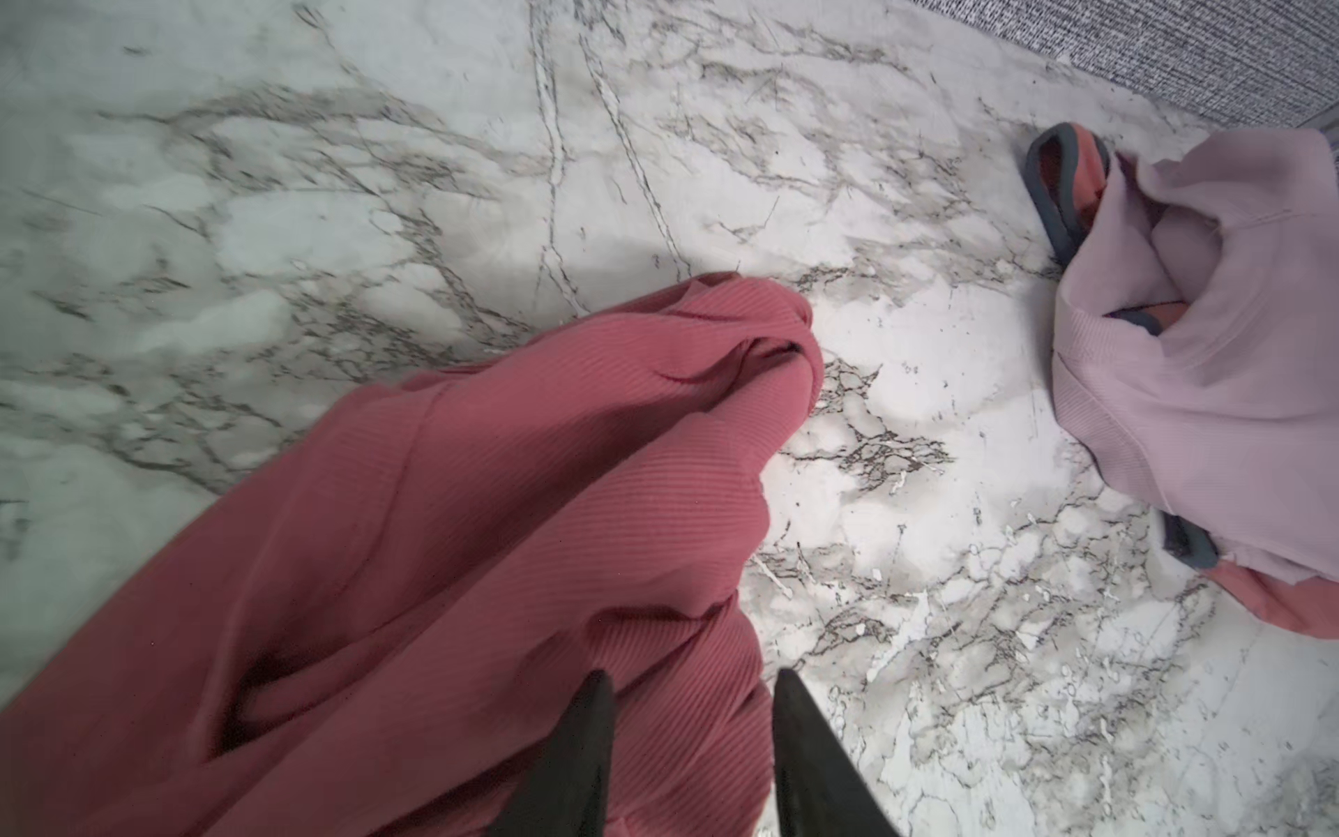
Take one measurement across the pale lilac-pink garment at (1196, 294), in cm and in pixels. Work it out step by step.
Real size ≈ 22.9 cm
Edges: (1196, 148), (1196, 523)
Size in pixels = 523 - 148 = 375 px
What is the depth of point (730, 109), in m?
0.25
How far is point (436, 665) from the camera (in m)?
0.10
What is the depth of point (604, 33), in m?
0.24
